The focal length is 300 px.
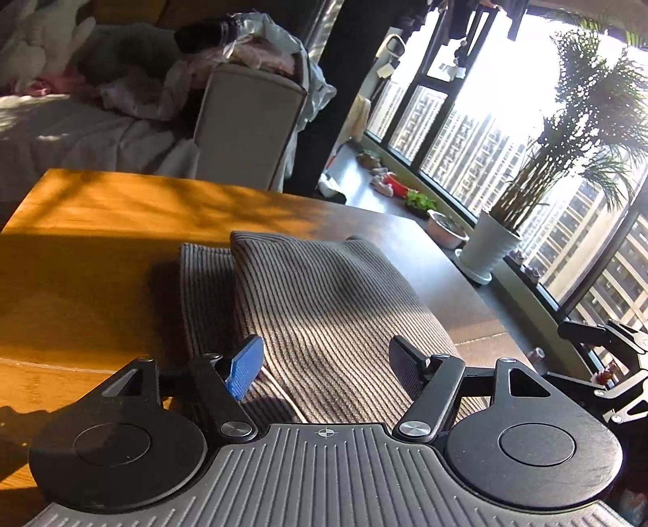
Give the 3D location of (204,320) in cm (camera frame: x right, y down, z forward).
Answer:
(-7.1, 3.1, 16.8)

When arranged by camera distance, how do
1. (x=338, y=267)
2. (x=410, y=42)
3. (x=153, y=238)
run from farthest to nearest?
1. (x=410, y=42)
2. (x=153, y=238)
3. (x=338, y=267)

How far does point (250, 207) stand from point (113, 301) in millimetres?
207

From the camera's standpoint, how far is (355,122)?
5.094 feet

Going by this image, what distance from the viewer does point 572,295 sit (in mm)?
1444

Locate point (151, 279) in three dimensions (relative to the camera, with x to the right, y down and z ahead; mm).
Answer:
(-134, 9, 208)

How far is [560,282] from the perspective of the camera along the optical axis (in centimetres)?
155.4

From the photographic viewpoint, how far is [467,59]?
2113mm

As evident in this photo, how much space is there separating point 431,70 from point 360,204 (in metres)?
2.005

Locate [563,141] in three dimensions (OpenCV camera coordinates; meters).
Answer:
(1.437, -0.762, 1.282)

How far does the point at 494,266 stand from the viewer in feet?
5.661

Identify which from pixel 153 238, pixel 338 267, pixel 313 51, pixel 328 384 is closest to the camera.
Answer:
pixel 328 384

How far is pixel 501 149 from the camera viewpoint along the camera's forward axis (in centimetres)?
200.3

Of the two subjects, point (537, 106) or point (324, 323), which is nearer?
point (324, 323)

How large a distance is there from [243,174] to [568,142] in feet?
5.980

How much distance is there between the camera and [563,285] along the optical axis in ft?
5.025

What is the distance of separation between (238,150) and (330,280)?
1.994 ft

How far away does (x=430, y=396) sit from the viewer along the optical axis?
0.074 metres

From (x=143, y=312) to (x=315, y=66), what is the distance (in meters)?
0.953

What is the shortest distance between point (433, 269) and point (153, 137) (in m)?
0.672

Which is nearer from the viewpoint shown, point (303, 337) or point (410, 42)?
point (303, 337)

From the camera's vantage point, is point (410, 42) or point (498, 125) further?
point (410, 42)

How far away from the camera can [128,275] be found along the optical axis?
0.199m
